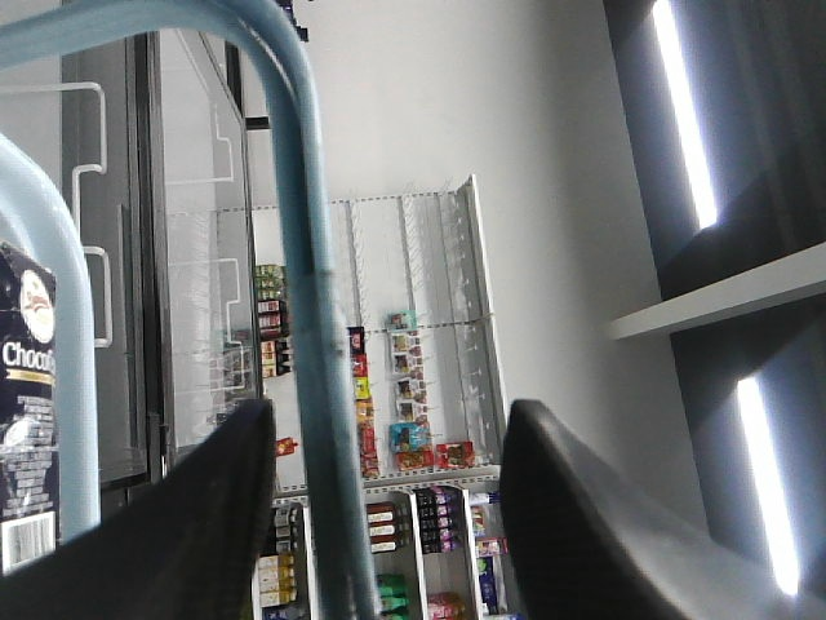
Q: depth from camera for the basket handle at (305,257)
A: 0.108m
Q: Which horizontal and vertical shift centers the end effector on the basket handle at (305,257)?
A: 0.016m left; 0.036m up
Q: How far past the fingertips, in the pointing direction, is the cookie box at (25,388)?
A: 0.063m
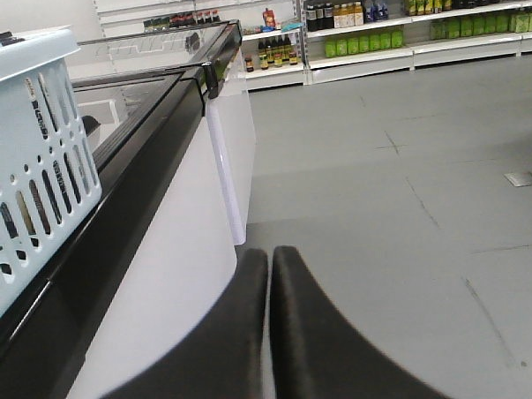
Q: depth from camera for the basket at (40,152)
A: 0.320m
